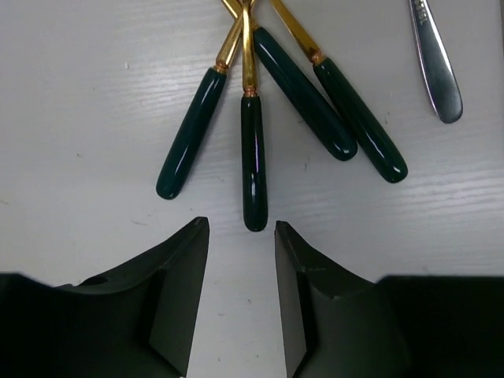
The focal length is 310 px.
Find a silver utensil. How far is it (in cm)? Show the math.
Pixel: (439, 79)
Endpoints: (420, 64), (446, 56)
Apparent size = √((446 − 420)² + (64 − 56)²) = 27 px
Actual size ≈ 1.3 cm
Distance from the camera = focal length × actual size ÷ apparent size = 310 × 1.3 ÷ 27 = 14.9 cm
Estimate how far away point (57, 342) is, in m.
0.04
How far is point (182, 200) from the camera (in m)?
0.20
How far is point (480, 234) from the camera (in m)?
0.19
